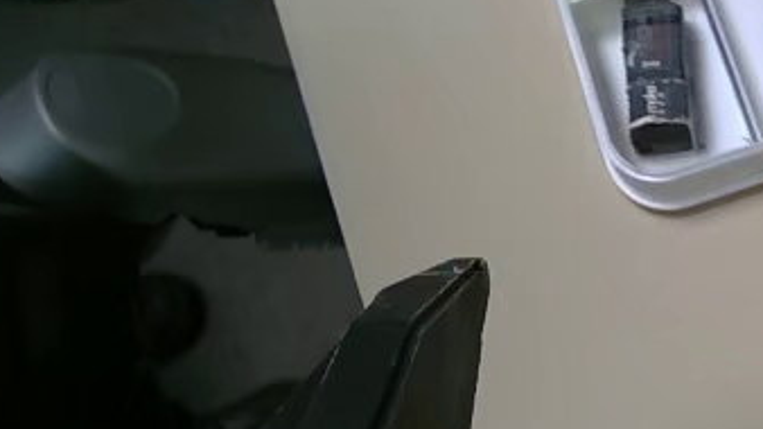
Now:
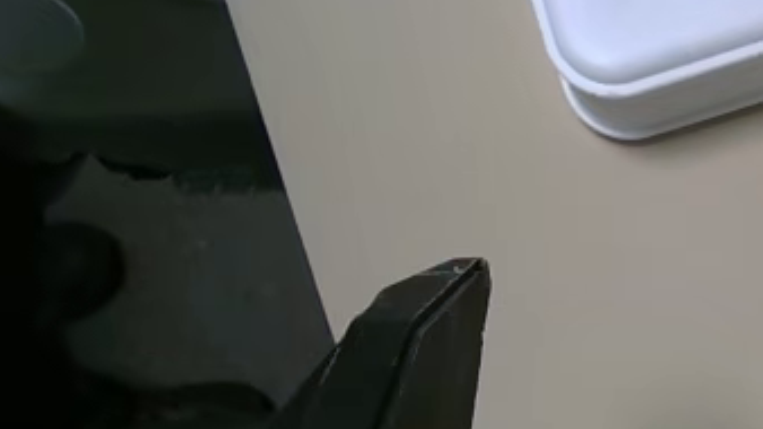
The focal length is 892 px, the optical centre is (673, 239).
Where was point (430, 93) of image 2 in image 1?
[488, 167]
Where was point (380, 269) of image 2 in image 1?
hidden
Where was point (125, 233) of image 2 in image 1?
[209, 281]
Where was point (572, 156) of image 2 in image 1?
[619, 225]
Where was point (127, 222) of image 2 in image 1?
[211, 270]
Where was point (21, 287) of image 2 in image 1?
[118, 341]
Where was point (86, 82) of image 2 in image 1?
[179, 149]
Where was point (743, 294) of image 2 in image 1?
out of view
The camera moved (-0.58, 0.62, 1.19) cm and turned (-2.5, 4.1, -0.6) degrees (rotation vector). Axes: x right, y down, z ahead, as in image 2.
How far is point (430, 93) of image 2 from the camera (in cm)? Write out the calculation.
Same point in image 1: (488, 167)
Lens distortion: small
Without the rotation = (488, 167) rotated by (2.5, -4.1, 0.6) degrees = (420, 124)
Shift in y = 124 - 93 = 31 px
Pixels from centre = 124 - 239 = -115 px
Depth = (focal length * move down - pixels from centre * move ahead) / shift = (892 * 0.62 - (-115) * 1.19) / 31 = (553.04 - (-136.85)) / 31 = 689.89 / 31 = 22.3 cm
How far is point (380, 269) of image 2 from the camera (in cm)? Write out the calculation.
Same point in image 1: hidden, so can't triangulate
Estimated depth ~ 21.0 cm
